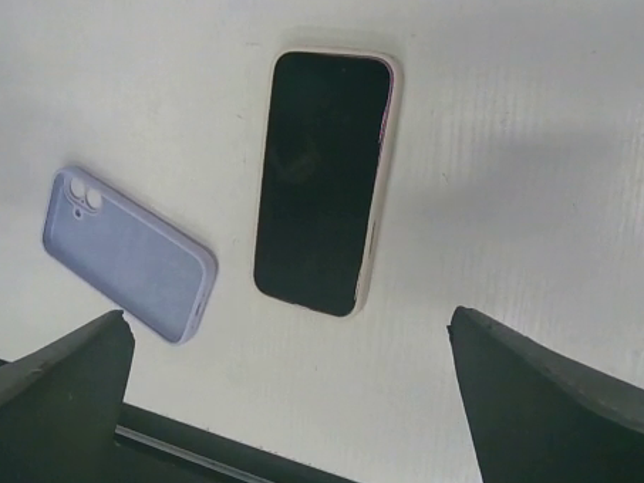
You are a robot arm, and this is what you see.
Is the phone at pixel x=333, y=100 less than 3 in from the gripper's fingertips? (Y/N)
N

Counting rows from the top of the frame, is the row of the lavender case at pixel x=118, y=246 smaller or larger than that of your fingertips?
smaller

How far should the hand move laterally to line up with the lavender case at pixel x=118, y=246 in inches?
5.1 in to the left

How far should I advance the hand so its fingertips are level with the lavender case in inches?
approx. 7.1 in

